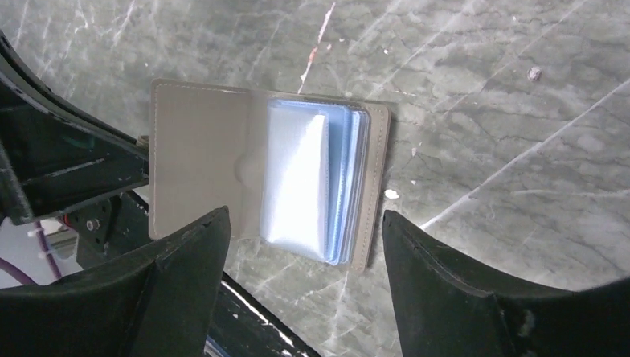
camera range to the point at column 204, row 174: 22.1 cm
nearer item, the point at column 203, row 91 vs the point at column 588, row 33: the point at column 588, row 33
the point at column 100, row 223 observed depth: 35.4 cm
camera-to-point at column 384, row 232 distance: 13.9 cm
camera range to the point at column 109, row 241: 36.1 cm
